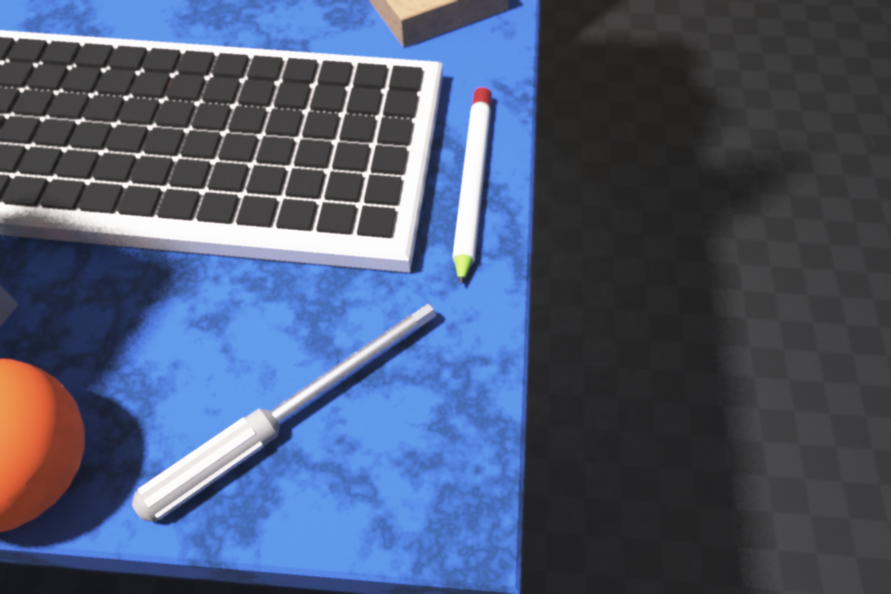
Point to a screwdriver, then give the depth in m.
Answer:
(257, 430), 0.311 m

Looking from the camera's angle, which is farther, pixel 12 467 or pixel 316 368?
pixel 316 368

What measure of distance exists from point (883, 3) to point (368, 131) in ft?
4.437

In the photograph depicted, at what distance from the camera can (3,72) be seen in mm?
416

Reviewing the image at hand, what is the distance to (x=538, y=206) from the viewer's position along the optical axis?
3.777 feet

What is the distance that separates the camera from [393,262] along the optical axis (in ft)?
1.175

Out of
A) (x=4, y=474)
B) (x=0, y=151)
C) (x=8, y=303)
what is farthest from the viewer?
(x=0, y=151)

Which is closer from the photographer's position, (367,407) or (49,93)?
(367,407)

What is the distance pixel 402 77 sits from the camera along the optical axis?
410 mm

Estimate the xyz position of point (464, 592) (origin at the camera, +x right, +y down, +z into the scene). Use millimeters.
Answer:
(7, 114, 299)

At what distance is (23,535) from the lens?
0.304m

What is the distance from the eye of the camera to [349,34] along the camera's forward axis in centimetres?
45.3

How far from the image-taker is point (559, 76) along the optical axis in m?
1.293

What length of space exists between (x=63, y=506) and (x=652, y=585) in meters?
0.720

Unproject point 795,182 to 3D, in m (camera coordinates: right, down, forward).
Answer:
(0.526, -0.172, 1.169)

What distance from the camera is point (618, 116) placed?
1244 mm

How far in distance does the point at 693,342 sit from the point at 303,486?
0.814 metres

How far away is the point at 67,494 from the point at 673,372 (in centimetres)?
82.6
